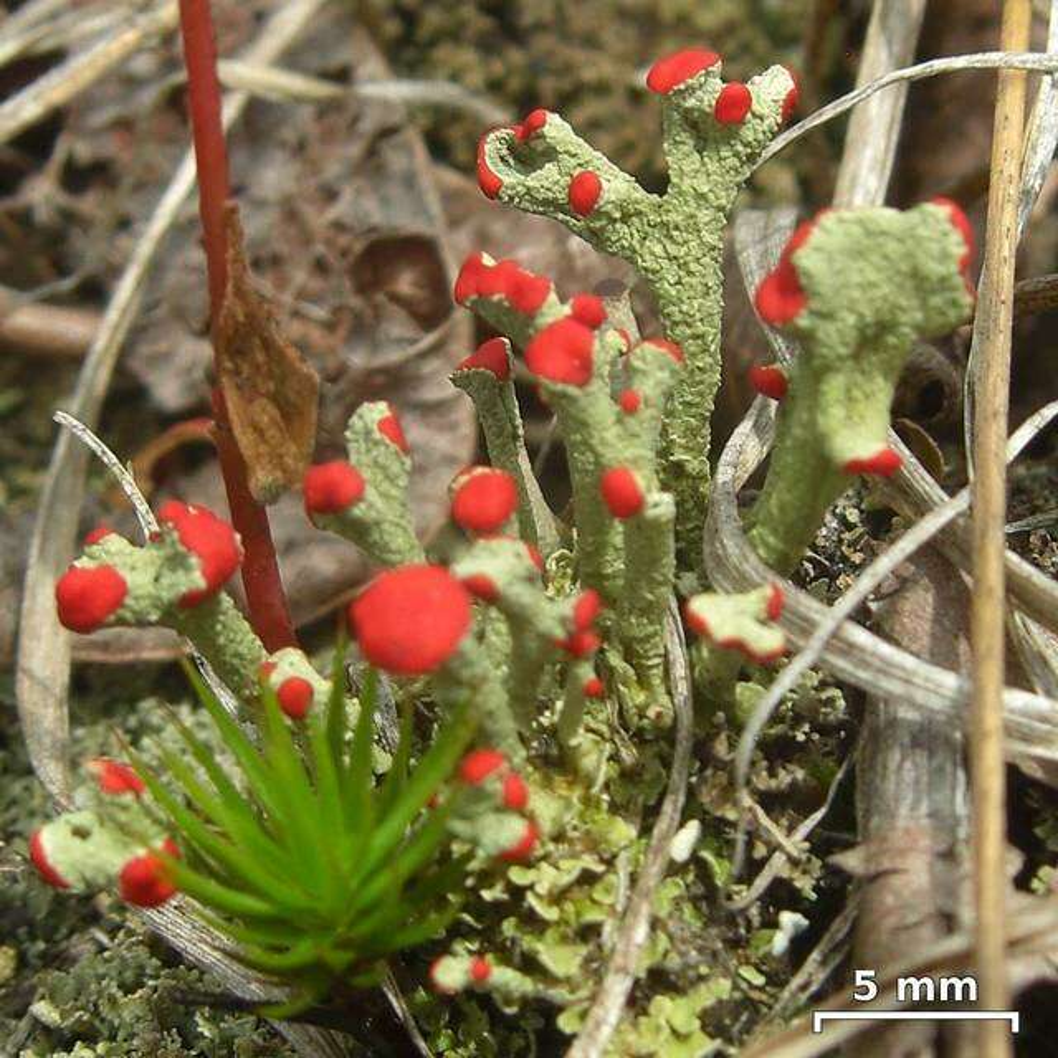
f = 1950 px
Between the dead brown leaf @ column 263, row 382 and the thin twig @ column 648, row 872, the distance is 1.7 cm.
